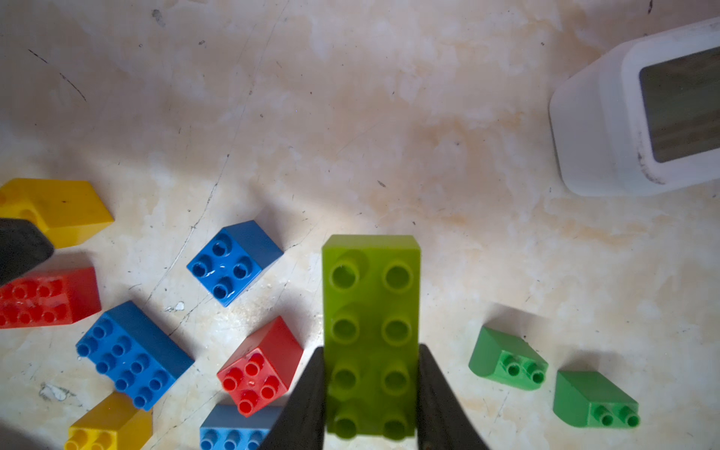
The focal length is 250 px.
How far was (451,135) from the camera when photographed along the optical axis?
17.3 cm

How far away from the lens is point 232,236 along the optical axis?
5.58 inches

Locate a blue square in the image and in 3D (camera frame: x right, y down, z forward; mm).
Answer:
(234, 262), at (-72, 22, 142)

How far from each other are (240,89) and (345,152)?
8.1 centimetres

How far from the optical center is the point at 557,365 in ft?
0.618

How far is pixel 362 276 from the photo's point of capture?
77mm

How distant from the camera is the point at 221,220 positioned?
0.179m

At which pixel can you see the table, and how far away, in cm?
(350, 117), 17.2 cm

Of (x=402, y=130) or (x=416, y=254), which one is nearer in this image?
(x=416, y=254)

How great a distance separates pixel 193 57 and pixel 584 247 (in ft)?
0.974

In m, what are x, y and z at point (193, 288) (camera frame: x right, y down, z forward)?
(-0.124, 0.046, 0.184)

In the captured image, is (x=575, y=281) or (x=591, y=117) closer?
(x=591, y=117)

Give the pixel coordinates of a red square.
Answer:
(258, 366)

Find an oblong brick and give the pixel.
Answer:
[371,295]

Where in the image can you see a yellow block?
[59, 211]

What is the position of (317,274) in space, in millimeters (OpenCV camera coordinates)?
(-32, 36, 182)

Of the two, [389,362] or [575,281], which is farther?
[575,281]

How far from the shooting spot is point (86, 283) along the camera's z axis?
0.582 feet

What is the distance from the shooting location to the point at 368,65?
0.552 ft

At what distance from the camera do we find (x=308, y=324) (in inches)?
7.34

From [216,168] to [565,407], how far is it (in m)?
0.294

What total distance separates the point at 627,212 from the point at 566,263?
0.053m
